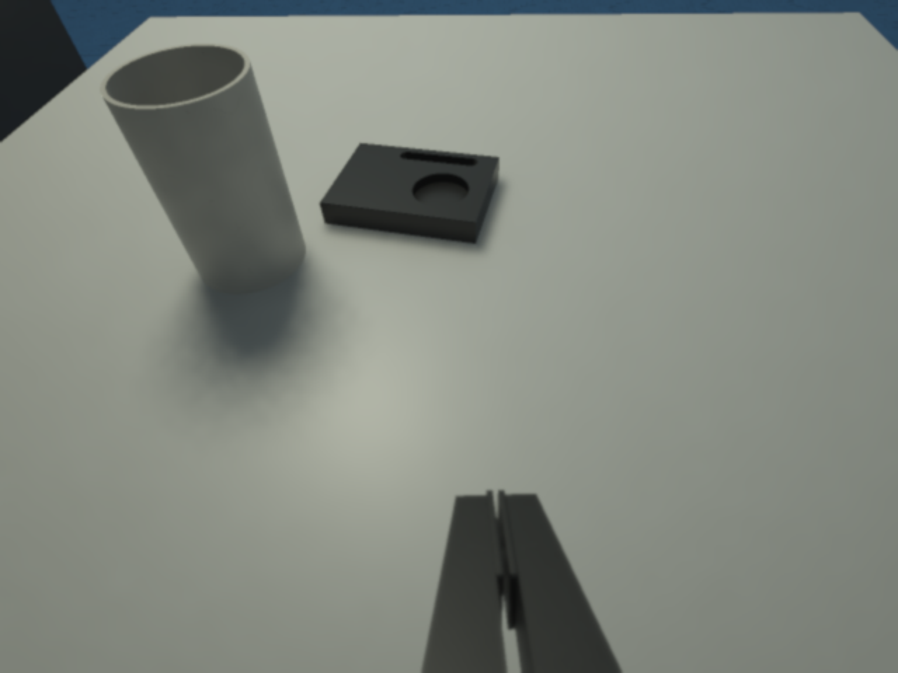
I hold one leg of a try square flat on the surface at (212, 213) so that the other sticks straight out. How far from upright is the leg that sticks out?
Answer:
89 deg
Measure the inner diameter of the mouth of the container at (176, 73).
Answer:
7 centimeters
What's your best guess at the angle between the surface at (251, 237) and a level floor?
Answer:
89 deg
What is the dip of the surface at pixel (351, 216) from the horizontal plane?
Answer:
90 deg
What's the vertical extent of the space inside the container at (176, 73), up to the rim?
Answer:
12 centimeters
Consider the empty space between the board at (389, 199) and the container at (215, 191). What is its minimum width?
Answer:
2 centimeters
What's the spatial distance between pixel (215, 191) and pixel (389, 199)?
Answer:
12 centimeters
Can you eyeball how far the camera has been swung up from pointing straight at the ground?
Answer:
41 deg
